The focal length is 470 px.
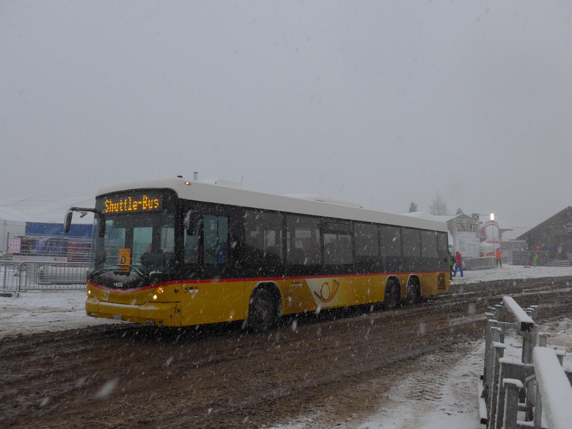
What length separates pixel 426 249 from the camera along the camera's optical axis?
16.7 meters

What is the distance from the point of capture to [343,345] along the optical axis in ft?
28.5

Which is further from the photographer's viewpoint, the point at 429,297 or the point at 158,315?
the point at 429,297

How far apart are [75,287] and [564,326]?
15794 millimetres

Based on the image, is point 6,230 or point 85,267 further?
point 6,230

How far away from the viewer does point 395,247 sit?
15008 millimetres

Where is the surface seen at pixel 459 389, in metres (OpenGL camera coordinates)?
(2.19, -2.20, -5.96)

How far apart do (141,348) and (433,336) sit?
224 inches

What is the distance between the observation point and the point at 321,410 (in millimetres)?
5086

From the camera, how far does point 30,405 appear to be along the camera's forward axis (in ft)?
16.6

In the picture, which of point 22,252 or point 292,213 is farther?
point 22,252

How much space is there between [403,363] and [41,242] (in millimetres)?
15103

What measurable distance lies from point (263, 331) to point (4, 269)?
36.2 ft

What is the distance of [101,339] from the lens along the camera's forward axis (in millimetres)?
8969

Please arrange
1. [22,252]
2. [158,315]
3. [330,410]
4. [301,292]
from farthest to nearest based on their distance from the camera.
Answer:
1. [22,252]
2. [301,292]
3. [158,315]
4. [330,410]

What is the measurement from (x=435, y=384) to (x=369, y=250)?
773 centimetres

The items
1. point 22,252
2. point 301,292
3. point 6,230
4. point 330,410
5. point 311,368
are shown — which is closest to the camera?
point 330,410

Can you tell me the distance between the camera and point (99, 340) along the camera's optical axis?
29.2 feet

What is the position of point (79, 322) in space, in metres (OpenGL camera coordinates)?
(-4.82, -2.53, -11.02)

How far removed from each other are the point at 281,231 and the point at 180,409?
616 centimetres

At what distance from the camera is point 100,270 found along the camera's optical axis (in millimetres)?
9180

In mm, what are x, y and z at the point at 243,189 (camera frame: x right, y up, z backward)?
(-900, 524, -10086)

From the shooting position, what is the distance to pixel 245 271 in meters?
9.71
